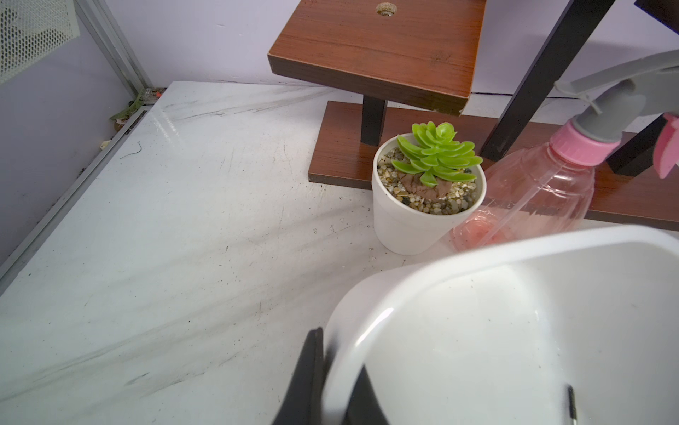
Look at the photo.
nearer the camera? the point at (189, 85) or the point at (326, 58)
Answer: It looks like the point at (326, 58) is nearer.
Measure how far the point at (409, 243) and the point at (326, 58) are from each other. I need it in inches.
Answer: Around 6.3 inches.
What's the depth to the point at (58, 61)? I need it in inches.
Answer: The camera is 13.3 inches from the point at (58, 61).
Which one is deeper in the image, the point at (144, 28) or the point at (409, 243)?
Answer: The point at (144, 28) is further.
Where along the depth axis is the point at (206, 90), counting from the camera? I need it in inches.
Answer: That's 16.7 inches.
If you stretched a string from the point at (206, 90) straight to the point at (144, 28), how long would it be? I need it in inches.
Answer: Straight line: 4.8 inches.
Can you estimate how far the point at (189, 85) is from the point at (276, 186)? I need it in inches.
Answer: ~11.8 inches
